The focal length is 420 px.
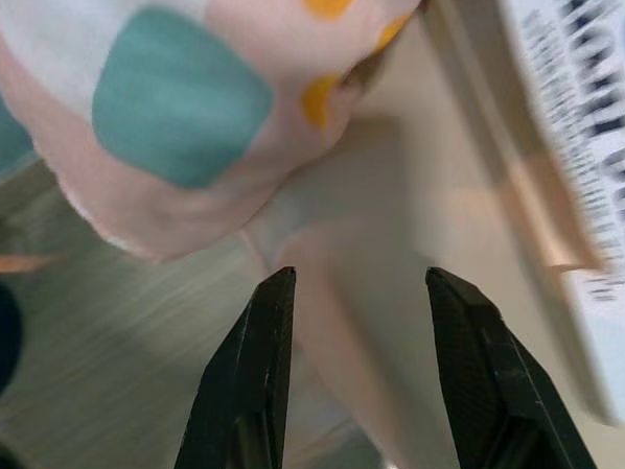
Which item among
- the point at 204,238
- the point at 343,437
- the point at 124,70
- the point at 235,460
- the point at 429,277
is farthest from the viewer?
the point at 343,437

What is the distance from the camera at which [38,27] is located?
8.7cm

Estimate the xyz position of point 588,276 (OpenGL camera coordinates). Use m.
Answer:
(0.075, -0.011, -0.114)

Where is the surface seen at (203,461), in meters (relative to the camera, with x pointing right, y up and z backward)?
(-0.016, -0.033, -0.062)

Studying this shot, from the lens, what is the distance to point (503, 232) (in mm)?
138

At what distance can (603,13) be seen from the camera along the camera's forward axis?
9.4cm

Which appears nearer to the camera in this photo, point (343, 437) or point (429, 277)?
point (429, 277)

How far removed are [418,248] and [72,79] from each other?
0.358ft

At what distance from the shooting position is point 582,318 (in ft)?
0.385

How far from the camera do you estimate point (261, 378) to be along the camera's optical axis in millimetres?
73

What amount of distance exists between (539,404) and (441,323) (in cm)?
3.4

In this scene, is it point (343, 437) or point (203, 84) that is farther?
point (343, 437)

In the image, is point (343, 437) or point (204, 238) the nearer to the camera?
point (204, 238)

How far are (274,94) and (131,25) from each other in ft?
0.106

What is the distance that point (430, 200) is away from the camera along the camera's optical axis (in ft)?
0.477

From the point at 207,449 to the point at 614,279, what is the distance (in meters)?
0.108

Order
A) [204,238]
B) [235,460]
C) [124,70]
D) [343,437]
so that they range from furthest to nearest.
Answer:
1. [343,437]
2. [204,238]
3. [124,70]
4. [235,460]

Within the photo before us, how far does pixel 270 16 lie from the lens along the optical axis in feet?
0.282

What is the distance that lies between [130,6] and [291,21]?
0.031 metres

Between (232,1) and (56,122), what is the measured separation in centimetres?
5.4

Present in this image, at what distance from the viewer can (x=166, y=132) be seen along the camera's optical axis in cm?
9.9

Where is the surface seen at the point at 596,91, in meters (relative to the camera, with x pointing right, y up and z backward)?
(0.061, 0.031, -0.089)

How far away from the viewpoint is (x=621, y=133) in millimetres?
103
